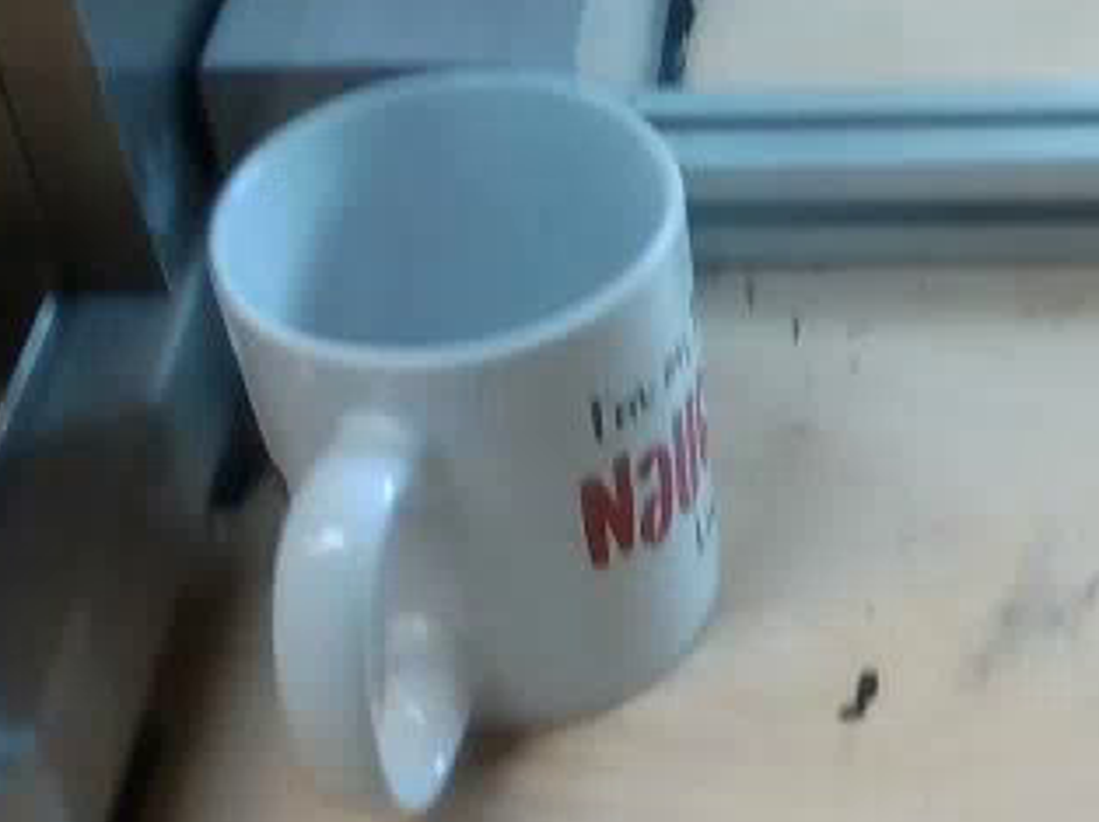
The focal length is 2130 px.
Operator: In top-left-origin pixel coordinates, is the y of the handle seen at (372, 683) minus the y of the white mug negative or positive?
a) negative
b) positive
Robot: b
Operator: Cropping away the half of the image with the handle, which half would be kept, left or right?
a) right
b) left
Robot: a
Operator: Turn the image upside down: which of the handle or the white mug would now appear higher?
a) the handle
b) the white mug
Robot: a
